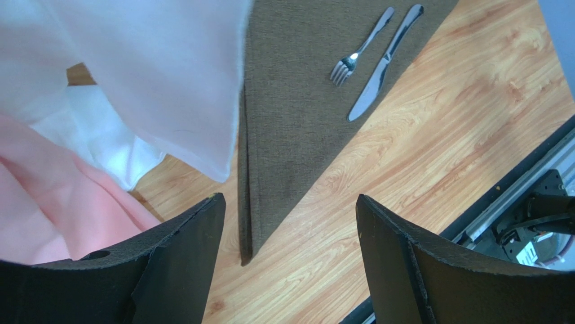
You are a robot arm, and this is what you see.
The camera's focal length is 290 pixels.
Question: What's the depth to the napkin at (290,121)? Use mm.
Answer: 358 millimeters.

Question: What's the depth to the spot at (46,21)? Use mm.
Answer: 127 millimeters.

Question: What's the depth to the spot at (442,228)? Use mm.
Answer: 444 millimeters.

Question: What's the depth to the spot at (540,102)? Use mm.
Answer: 545 millimeters.

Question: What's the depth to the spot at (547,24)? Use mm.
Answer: 564 millimeters.

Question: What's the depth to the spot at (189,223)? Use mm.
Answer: 100 millimeters.

